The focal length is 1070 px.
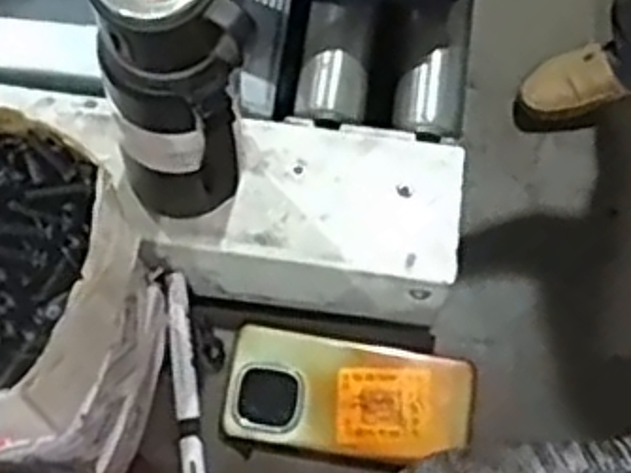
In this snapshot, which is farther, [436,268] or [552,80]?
[552,80]

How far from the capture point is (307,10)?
78.4cm

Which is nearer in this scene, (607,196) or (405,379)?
(405,379)

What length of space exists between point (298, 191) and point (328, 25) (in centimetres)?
13.3

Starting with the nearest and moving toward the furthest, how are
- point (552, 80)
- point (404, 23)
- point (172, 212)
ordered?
point (172, 212), point (404, 23), point (552, 80)

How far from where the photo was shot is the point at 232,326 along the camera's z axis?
74.3 centimetres

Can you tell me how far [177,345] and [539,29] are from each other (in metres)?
1.192

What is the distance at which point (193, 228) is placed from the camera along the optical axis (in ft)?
2.346

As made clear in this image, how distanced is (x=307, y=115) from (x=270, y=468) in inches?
9.48

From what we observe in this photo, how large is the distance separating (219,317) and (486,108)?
3.019 ft

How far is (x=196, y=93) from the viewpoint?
54.9 cm

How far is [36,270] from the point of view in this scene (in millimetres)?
493

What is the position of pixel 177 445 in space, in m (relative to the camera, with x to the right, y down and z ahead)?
(-0.091, 0.138, 0.712)

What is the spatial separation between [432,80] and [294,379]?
0.230 meters

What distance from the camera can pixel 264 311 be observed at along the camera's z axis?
0.754 meters

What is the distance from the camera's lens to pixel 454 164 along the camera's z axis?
28.71 inches

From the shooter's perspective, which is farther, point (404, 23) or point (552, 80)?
point (552, 80)

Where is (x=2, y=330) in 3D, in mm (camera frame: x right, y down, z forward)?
(-141, 42, 482)

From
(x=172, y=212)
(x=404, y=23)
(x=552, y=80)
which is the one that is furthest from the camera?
(x=552, y=80)

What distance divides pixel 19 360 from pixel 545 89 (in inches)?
46.63

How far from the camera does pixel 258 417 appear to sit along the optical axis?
0.714m

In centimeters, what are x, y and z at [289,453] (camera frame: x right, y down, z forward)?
(-1.8, 14.3, 71.6)

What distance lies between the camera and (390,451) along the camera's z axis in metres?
0.715
